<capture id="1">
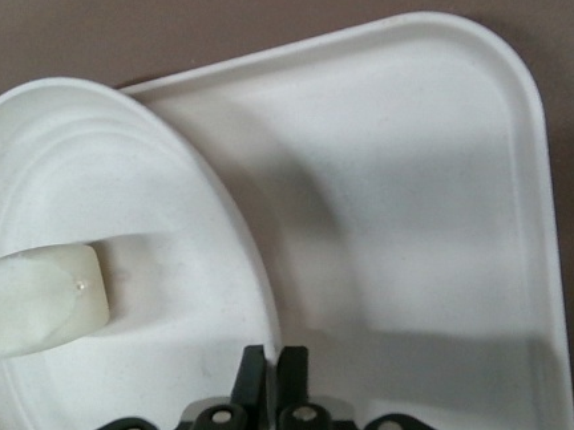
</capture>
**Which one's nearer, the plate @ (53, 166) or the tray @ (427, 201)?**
The tray is closest.

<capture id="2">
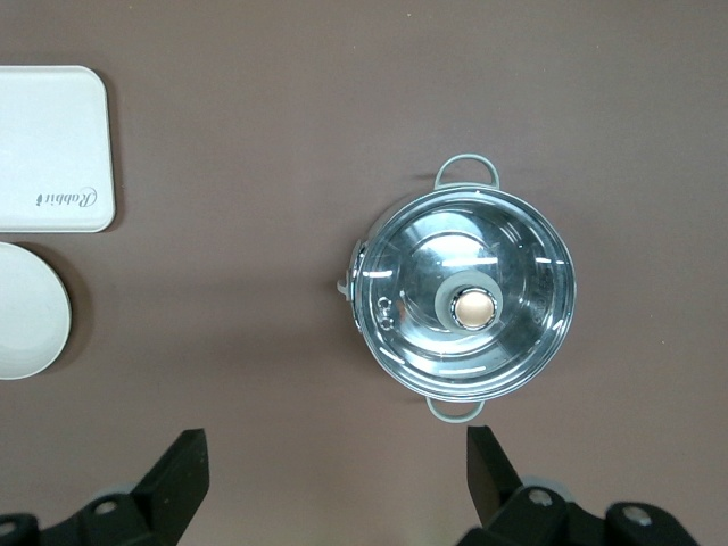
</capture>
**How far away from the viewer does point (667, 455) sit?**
About 63.6 cm from the camera.

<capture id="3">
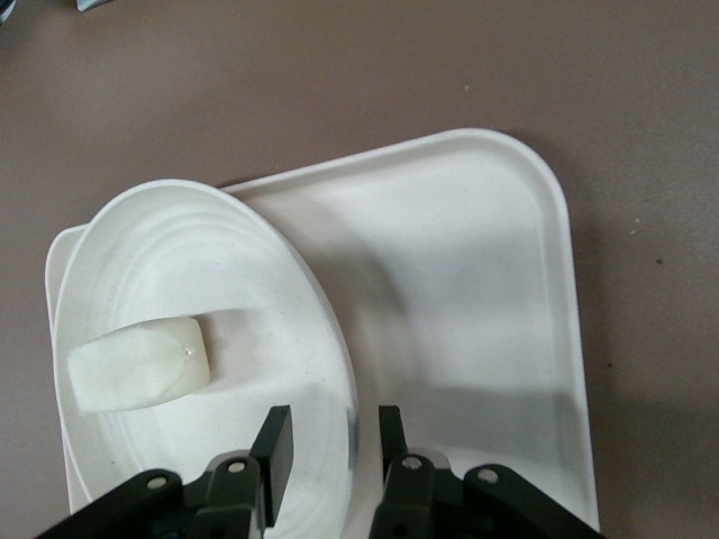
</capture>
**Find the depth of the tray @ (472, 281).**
It's roughly 15.9 cm from the lens.

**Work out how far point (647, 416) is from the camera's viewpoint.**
13.8 cm or so.

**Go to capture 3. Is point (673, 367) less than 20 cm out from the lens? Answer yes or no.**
yes

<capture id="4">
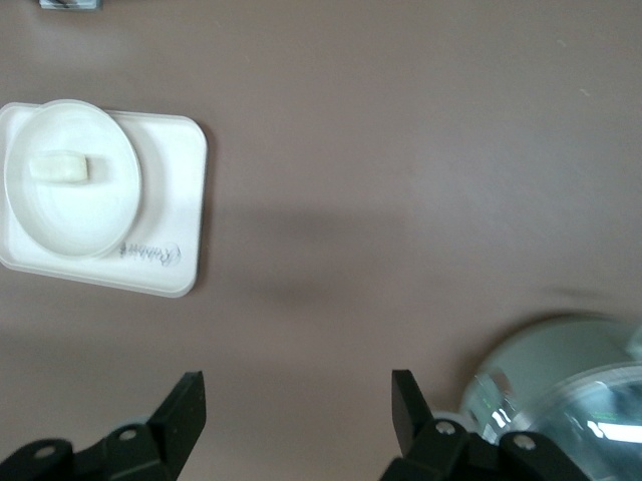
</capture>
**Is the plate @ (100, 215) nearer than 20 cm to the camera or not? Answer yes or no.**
no

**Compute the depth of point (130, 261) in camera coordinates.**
Maybe 50.5 cm.

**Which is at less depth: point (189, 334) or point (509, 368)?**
Point (509, 368), I think.

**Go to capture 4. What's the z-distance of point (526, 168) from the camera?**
About 40.7 cm.

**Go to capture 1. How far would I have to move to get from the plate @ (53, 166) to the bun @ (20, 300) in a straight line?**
It's about 6.4 cm.

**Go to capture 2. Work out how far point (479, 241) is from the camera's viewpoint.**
Estimated at 56.2 cm.

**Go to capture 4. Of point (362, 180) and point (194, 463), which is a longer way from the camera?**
I think point (194, 463).

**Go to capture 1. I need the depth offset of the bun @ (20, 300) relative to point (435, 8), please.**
That's about 3.4 cm.

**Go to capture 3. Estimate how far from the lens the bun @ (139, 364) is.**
Its depth is about 18.0 cm.

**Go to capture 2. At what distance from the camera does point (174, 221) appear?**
61.2 cm, roughly.

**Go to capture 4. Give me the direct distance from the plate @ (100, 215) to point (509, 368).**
Somewhere around 51.3 cm.

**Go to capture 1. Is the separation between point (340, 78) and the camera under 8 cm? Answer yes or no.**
no

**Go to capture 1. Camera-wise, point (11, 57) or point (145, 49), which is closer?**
Looks like point (145, 49).

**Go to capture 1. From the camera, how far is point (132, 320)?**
The depth is 21.2 cm.

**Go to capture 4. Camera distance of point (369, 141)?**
About 43.6 cm from the camera.

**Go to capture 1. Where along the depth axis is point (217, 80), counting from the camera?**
Around 18.5 cm.

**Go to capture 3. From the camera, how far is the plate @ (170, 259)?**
22.8 cm from the camera.

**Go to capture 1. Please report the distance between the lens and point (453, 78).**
Roughly 14.3 cm from the viewpoint.

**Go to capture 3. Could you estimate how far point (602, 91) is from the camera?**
The depth is 13.8 cm.

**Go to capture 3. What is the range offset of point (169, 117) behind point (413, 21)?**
Just about 6.8 cm.

